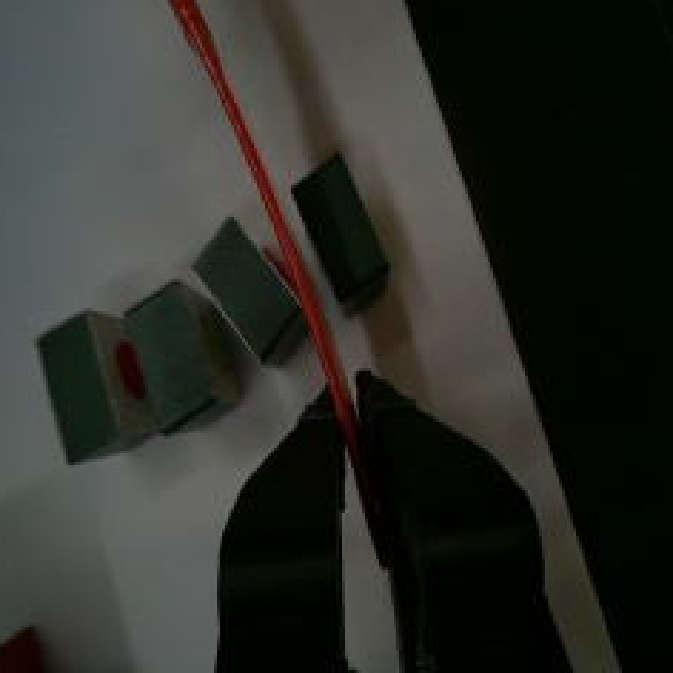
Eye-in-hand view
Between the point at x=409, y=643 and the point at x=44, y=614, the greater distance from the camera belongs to the point at x=44, y=614.
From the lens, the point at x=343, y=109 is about 18.8 cm away.
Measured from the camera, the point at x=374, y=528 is 11.1 cm away.
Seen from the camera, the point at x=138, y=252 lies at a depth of 19.2 cm.
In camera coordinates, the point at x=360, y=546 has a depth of 17.6 cm.
